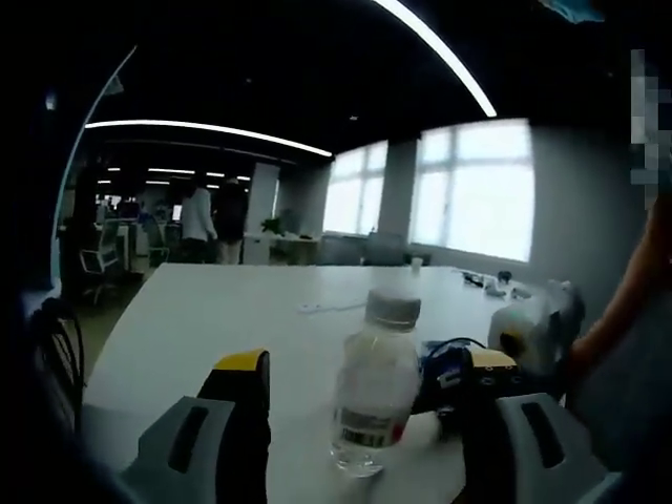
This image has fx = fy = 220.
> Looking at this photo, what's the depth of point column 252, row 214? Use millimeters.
~4904 millimeters
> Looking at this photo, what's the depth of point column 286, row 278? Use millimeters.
~842 millimeters
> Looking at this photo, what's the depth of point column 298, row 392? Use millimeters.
~244 millimeters
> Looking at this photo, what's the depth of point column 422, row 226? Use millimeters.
~2980 millimeters
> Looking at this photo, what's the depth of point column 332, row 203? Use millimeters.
~4504 millimeters
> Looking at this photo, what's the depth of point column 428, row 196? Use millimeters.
~2911 millimeters
